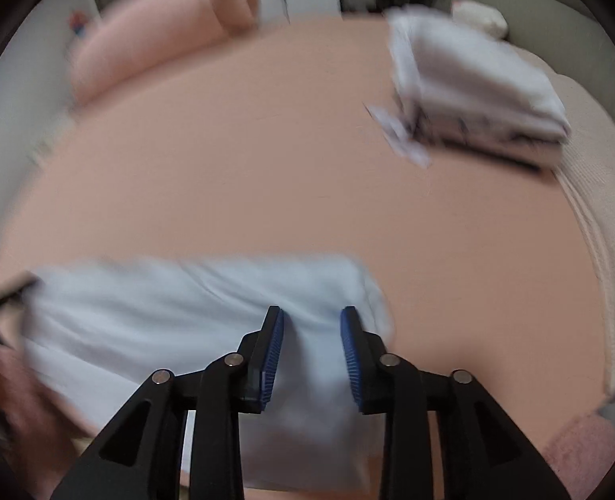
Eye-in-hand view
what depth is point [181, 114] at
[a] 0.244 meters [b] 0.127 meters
[a]
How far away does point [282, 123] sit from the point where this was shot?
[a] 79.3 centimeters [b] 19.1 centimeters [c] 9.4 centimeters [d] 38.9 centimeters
[b]
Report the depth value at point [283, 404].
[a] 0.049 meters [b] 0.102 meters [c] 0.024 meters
[b]
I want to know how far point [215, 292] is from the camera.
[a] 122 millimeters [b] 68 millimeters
[a]
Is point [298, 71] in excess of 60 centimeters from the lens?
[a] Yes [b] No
[b]
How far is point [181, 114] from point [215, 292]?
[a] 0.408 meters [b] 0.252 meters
[b]
